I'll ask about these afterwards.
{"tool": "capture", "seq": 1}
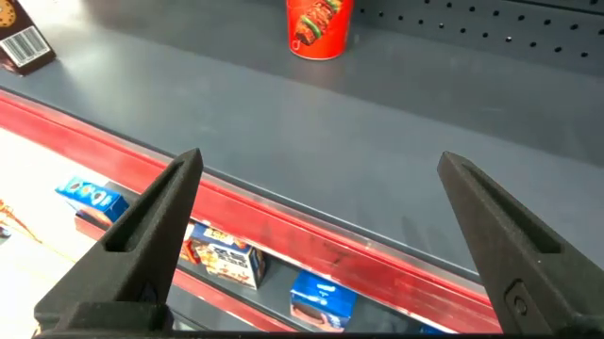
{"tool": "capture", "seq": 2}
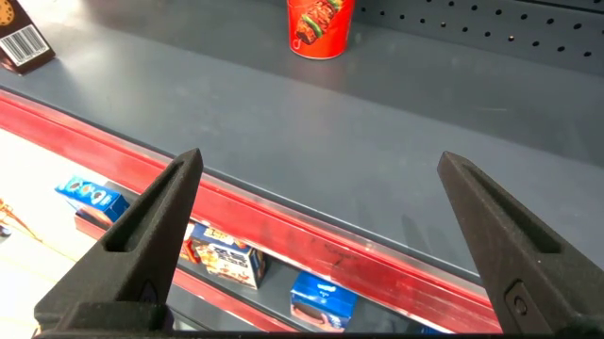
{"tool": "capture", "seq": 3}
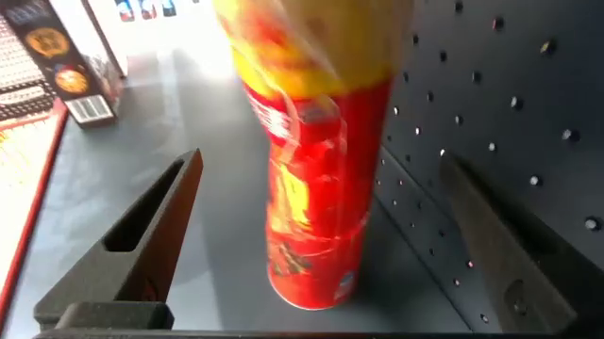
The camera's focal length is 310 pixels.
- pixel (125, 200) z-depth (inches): 11
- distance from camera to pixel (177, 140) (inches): 14
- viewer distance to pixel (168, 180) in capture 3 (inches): 4
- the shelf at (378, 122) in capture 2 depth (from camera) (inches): 11
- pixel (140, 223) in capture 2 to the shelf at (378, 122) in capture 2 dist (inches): 9
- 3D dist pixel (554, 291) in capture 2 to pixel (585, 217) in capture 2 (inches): 9
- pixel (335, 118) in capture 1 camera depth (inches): 11
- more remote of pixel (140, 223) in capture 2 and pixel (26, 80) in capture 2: pixel (26, 80) in capture 2
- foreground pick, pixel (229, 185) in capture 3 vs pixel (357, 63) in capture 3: pixel (357, 63) in capture 3
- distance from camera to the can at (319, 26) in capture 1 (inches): 12
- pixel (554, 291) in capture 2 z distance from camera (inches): 3
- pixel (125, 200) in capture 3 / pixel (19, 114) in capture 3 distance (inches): 19
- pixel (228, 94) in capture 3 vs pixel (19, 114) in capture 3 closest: pixel (228, 94) in capture 3
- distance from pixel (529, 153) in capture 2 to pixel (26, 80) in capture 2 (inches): 19
